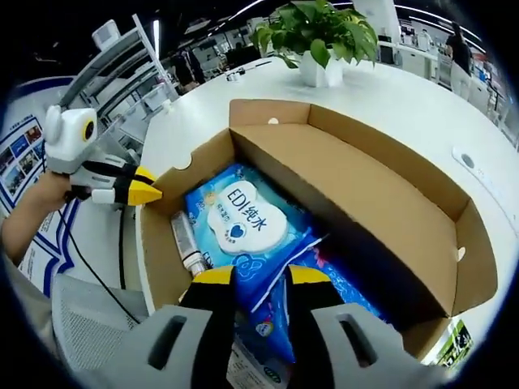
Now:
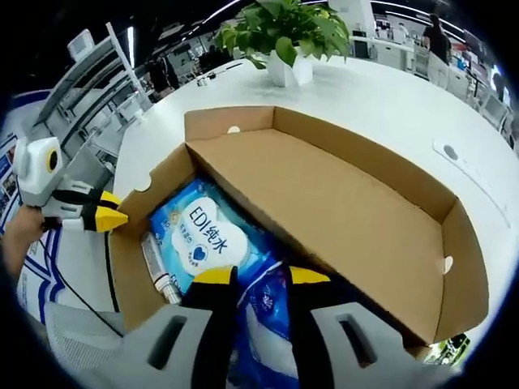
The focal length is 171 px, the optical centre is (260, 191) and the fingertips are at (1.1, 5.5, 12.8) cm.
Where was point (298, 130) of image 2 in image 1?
[331, 127]
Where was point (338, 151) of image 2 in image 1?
[366, 148]
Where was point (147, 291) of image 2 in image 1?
[175, 267]
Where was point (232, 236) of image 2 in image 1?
[271, 216]
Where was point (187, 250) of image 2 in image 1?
[224, 228]
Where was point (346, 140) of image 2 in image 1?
[374, 139]
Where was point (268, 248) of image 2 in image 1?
[307, 228]
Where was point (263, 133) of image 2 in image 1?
[300, 127]
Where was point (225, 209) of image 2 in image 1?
[265, 191]
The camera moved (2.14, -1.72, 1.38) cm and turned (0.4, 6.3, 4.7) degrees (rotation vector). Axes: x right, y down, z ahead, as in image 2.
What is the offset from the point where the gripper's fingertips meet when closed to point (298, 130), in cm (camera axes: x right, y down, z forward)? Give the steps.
In image 1: (331, 127)
Lens distortion: too large to triangulate
Depth ≈ 23.8 cm
Right of the camera ≈ 5.6 cm
Down from the camera ≈ -9.0 cm
Offset = (right, down, depth) - fingertips = (5.6, -9.0, 23.8) - (1.1, 5.5, 12.8) = (4.5, -14.5, 11.0) cm
Is that point where the fingertips would close? no
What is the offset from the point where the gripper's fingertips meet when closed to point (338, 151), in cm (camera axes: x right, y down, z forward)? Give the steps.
In image 1: (366, 148)
Lens distortion: too large to triangulate
Depth ≈ 19.9 cm
Right of the camera ≈ 10.0 cm
Down from the camera ≈ -5.1 cm
Offset = (right, down, depth) - fingertips = (10.0, -5.1, 19.9) - (1.1, 5.5, 12.8) = (8.9, -10.6, 7.1) cm
Is that point where the fingertips would close? no
